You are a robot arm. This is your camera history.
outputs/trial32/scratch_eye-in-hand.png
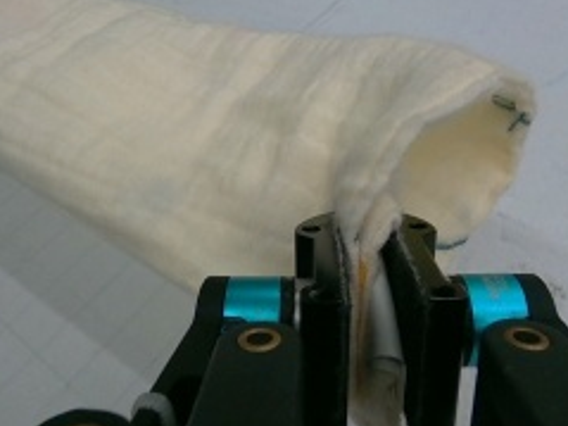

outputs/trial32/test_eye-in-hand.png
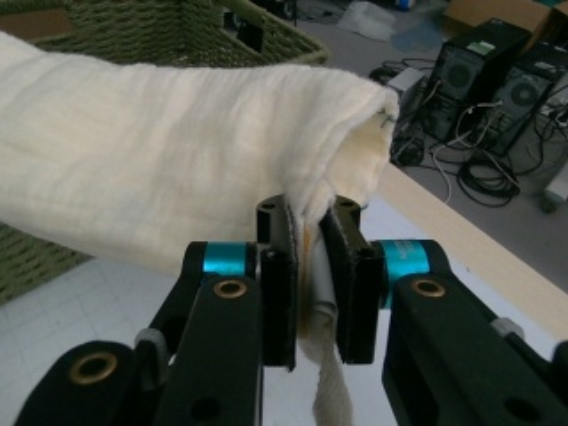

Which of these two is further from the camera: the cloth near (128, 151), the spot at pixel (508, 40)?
The spot at pixel (508, 40)
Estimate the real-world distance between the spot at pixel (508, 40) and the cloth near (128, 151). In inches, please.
66.6 inches
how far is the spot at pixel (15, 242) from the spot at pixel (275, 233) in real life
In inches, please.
9.7 inches
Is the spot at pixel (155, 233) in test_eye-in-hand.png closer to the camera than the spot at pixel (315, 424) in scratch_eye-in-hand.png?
No
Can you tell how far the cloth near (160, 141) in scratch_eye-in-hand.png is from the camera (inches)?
6.9 inches
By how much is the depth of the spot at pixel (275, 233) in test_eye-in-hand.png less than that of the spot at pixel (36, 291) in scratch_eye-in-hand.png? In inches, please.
4.6 inches
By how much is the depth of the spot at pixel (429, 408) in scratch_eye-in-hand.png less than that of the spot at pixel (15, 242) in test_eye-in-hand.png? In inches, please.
6.9 inches
